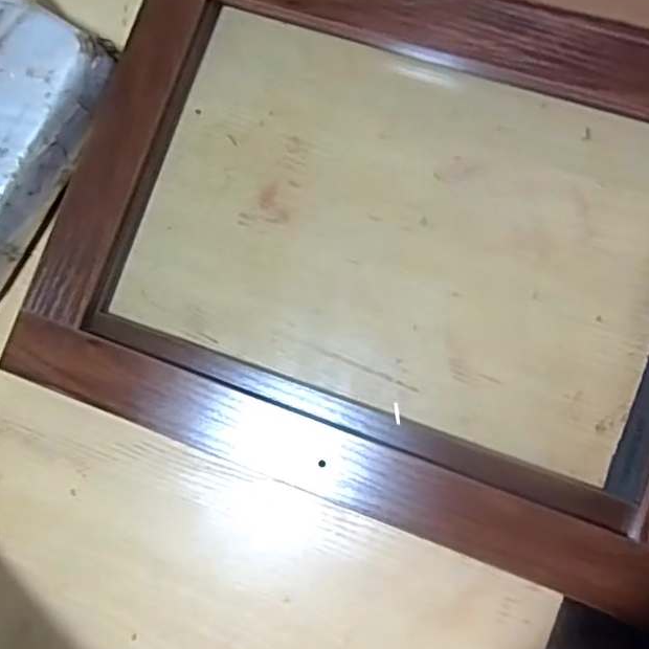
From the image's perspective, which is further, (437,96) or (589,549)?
(437,96)

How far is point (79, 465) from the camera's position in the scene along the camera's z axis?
46.9 cm

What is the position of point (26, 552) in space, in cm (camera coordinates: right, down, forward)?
(-21.5, 16.5, 47.1)

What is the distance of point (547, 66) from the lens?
16.95 inches

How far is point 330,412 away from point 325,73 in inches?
9.75

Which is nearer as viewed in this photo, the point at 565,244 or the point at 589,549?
the point at 589,549

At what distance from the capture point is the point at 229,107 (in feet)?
1.598

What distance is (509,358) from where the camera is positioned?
43.6 cm

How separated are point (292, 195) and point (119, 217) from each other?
0.122 meters

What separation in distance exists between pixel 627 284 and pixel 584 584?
0.195 metres

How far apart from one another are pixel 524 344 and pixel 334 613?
0.223 meters

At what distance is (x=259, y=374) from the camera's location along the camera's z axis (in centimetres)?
45.1

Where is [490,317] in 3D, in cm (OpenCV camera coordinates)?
(11.3, -0.4, 44.1)

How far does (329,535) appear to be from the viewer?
1.449ft

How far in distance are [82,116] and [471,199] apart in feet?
0.916

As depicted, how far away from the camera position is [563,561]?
0.394m

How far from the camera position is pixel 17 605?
469 mm

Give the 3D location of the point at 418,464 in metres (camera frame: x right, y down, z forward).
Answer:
(0.061, 0.092, 0.423)

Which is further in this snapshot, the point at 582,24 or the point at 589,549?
the point at 582,24

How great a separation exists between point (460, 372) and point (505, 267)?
7.8 cm

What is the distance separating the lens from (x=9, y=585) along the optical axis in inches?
18.63
